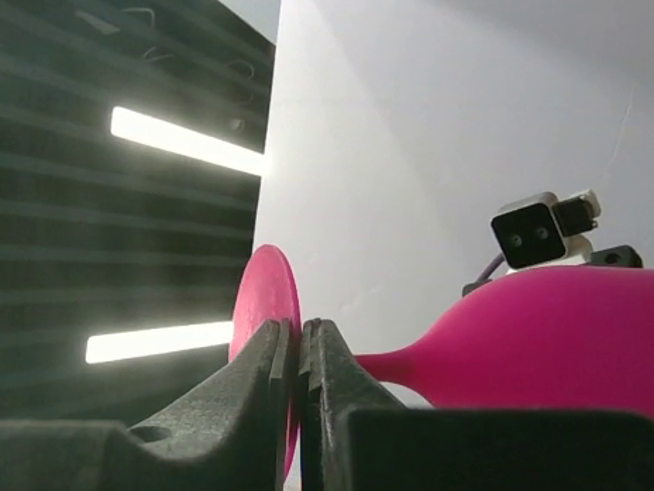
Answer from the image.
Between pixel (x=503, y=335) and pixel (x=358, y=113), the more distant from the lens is pixel (x=358, y=113).
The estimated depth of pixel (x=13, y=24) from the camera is 176.2cm.
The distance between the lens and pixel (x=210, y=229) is 272.8cm.
